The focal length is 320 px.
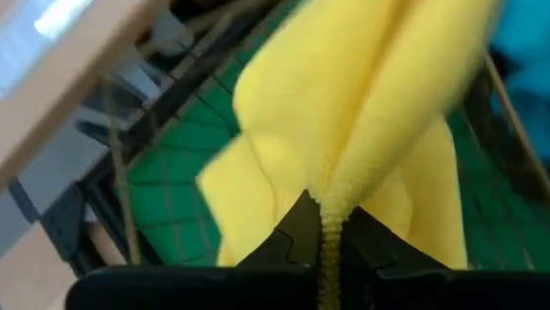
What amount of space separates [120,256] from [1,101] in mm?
263

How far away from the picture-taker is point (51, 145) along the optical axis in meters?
0.39

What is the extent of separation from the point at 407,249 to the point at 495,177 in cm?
23.8

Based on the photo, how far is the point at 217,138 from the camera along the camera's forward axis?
0.33 metres

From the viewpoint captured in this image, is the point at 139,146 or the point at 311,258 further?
the point at 139,146

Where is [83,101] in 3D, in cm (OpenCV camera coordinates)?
(-23.2, -6.5, 38.6)

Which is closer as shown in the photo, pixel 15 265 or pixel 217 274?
pixel 217 274

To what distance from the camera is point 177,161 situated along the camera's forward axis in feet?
1.10

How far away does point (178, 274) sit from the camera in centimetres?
3.5

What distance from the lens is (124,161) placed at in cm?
34.5

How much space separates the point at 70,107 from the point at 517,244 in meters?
0.48

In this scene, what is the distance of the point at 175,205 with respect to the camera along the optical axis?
328mm

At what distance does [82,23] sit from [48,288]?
309mm

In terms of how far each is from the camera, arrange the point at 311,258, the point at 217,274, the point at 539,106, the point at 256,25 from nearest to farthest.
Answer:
the point at 217,274 < the point at 311,258 < the point at 539,106 < the point at 256,25

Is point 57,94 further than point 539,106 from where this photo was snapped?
Yes

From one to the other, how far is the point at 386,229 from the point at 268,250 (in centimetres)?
2.9

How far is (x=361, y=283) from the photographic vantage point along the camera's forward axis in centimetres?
6.4

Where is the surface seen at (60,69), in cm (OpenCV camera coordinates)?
(-26.0, -10.4, 38.5)

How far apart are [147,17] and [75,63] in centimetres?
10.5

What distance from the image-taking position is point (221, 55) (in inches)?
13.34

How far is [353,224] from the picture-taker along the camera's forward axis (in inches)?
3.02

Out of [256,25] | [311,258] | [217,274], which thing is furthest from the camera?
[256,25]

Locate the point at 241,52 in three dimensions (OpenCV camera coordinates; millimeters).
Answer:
(-36, -108, 334)
